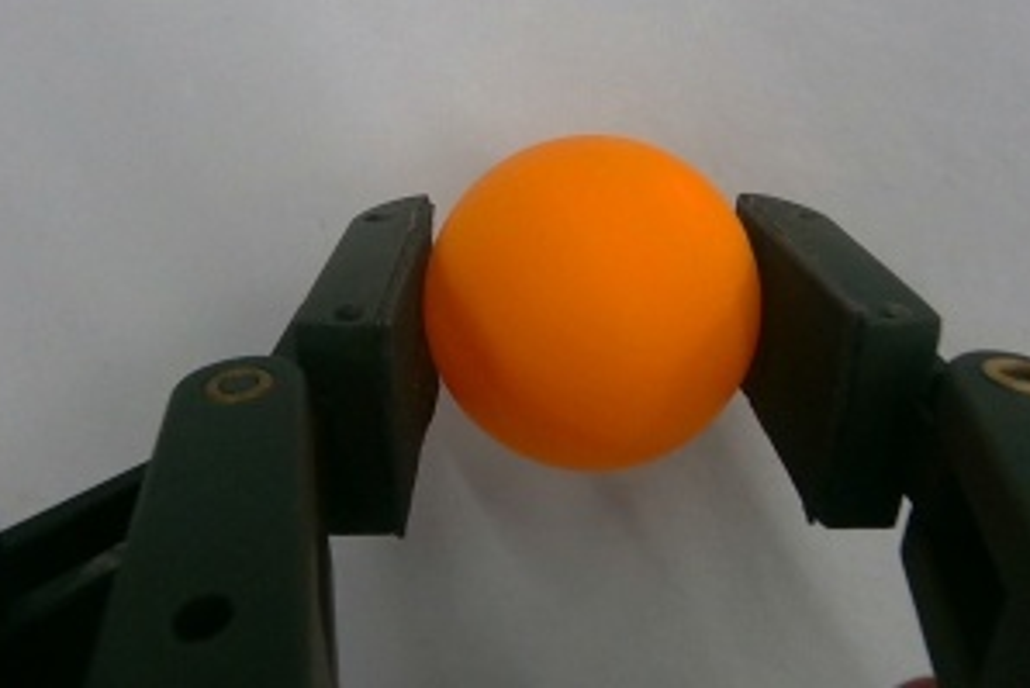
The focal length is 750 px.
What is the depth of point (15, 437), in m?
0.117
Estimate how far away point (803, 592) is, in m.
0.118
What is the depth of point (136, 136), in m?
0.120
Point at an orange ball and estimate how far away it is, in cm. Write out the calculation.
Location: (589, 278)
Opposite edges: (592, 136), (592, 468)
Span in the image = 468 - 136 = 332 px
Real span ≈ 4.1 cm
Distance from the camera = focal length × real span / span in the image = 750 × 4.1 / 332 = 9.3 cm
